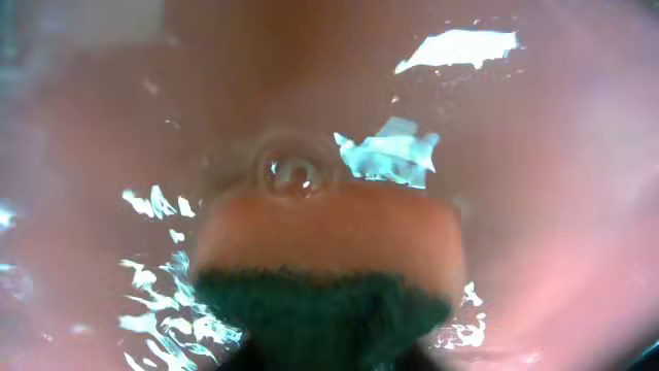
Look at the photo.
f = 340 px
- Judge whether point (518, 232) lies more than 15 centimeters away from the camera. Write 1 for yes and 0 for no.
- 0
